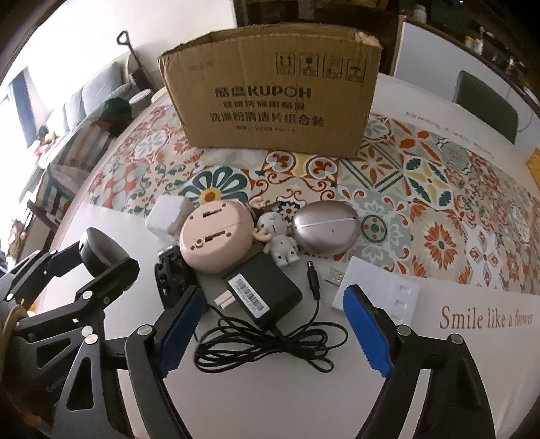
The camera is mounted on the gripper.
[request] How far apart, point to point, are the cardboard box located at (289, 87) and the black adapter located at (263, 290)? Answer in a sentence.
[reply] They're about 18.6 cm apart.
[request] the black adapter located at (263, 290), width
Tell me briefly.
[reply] Roughly 5.1 cm.
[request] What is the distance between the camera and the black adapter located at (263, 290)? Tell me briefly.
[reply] About 14.8 cm from the camera.
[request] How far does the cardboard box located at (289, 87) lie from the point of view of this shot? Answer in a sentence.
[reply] Its depth is about 16.7 cm.
